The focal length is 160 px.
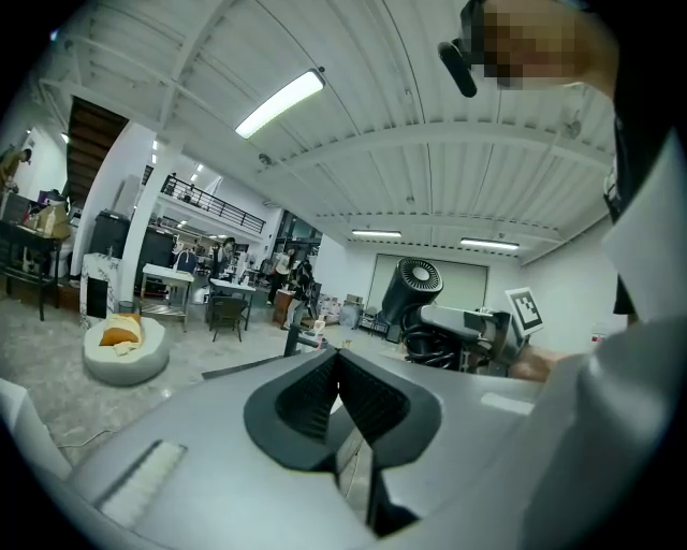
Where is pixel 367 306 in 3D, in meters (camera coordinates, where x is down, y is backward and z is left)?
(1.055, -5.059, -0.843)

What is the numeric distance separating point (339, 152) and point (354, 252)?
366.7cm

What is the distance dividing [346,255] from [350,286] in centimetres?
105.0

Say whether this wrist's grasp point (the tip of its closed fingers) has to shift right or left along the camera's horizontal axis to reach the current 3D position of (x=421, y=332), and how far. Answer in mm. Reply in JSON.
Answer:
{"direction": "right", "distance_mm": 91}

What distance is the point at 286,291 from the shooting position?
11.774ft

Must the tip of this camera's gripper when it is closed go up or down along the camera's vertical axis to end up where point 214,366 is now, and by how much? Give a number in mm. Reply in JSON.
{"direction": "down", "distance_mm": 971}

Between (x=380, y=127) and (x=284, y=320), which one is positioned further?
(x=284, y=320)

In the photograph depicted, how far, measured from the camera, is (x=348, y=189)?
2803 millimetres

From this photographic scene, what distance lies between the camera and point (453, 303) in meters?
4.10

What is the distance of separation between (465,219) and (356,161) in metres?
2.34

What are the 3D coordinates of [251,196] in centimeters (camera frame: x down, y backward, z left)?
(-349.1, -632.7, 401.1)

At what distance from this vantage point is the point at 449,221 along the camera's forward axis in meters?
2.78

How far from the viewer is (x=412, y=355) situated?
18.0cm

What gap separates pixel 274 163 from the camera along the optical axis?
2.35 meters

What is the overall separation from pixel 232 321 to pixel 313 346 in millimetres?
2610

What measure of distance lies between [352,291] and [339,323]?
1143 mm

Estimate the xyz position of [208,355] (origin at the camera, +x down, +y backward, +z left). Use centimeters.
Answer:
(98.1, -150.4, 159.2)

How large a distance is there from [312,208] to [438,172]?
2934 millimetres

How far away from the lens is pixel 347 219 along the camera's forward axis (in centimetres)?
390.6

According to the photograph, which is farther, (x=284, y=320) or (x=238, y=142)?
(x=284, y=320)

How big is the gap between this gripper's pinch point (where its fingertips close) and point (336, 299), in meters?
5.20

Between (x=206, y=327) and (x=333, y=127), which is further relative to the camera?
(x=206, y=327)

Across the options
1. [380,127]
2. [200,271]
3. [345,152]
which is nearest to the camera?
[380,127]

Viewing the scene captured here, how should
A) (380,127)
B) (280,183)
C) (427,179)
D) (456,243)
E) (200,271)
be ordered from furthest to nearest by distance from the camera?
1. (200,271)
2. (456,243)
3. (280,183)
4. (427,179)
5. (380,127)

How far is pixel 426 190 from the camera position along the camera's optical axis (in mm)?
2286

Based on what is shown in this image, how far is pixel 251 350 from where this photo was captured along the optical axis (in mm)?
2016

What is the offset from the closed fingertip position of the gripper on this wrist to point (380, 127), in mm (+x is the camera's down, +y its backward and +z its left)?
(-1686, -1302, -430)
